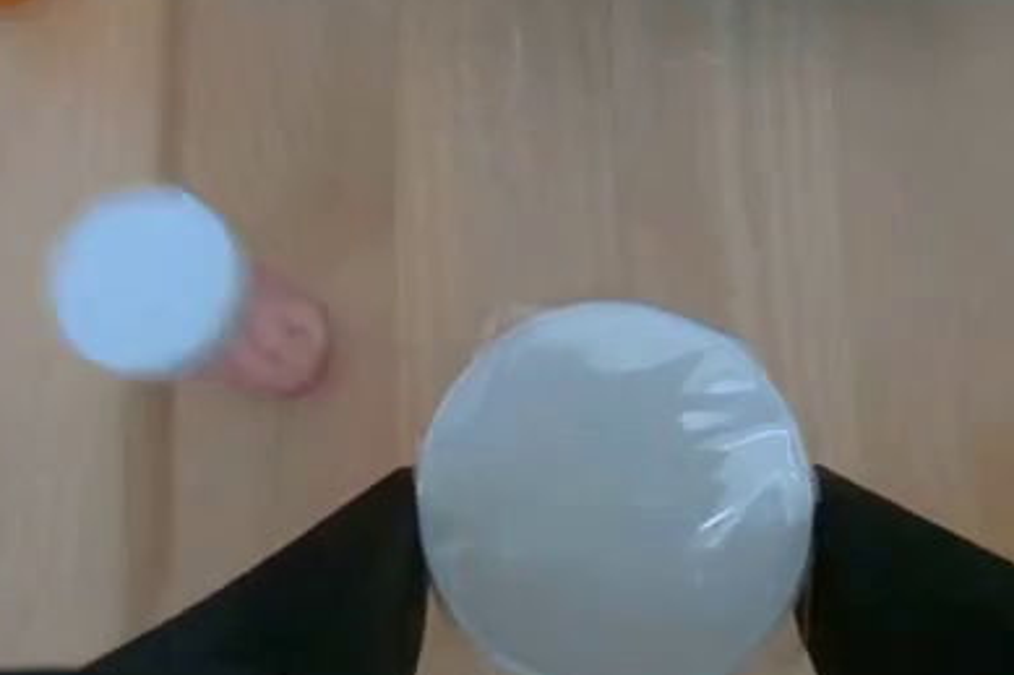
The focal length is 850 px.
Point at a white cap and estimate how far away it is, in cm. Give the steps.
Pixel: (147, 269)
Opposite edges: (78, 352), (217, 214)
Size in the image = sqrt((217 - 78)**2 + (352 - 214)**2) = 196 px
True size ~ 2.6 cm
Depth = focal length * true size / size in the image = 850 * 2.6 / 196 = 11.3 cm
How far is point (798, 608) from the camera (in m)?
0.10
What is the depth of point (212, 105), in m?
0.18
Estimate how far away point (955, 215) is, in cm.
17.3
